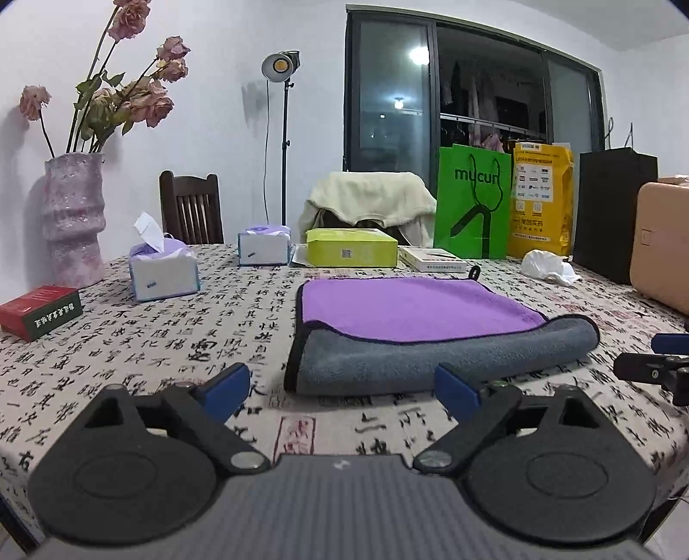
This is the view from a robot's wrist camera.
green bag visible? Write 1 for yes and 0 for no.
1
